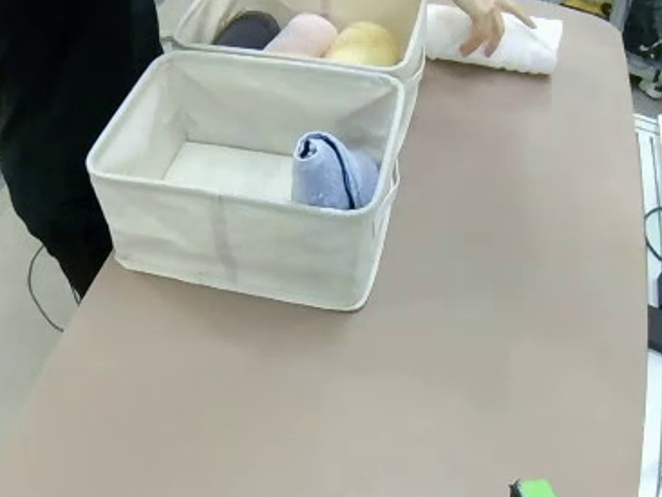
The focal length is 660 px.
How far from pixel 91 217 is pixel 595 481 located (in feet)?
2.273

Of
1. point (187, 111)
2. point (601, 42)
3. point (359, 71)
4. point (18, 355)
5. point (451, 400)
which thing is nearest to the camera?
point (451, 400)

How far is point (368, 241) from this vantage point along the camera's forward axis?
1.982 ft

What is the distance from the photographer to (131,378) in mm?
605

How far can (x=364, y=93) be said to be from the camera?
2.337ft

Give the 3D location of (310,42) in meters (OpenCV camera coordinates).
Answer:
(-0.023, -0.275, 0.848)

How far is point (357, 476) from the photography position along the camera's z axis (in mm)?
554

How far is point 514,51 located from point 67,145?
0.627m

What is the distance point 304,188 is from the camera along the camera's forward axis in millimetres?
565

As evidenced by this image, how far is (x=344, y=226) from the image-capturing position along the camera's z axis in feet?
1.872

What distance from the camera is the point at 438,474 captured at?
559 millimetres

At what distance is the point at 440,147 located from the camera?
2.725ft

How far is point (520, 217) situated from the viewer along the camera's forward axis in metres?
0.760

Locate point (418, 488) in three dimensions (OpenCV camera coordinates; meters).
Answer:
(0.081, 0.210, 0.550)

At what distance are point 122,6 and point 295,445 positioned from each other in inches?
20.78

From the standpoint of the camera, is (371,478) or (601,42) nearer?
(371,478)

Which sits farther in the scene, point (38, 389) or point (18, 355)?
point (18, 355)

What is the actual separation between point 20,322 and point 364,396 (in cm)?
136.9

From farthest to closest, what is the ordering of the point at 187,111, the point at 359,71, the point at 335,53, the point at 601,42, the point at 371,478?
the point at 601,42
the point at 335,53
the point at 187,111
the point at 359,71
the point at 371,478

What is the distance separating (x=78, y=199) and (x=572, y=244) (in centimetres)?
62.1

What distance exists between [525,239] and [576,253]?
63 millimetres

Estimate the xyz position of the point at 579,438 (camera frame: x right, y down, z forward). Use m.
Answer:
(0.243, 0.175, 0.584)
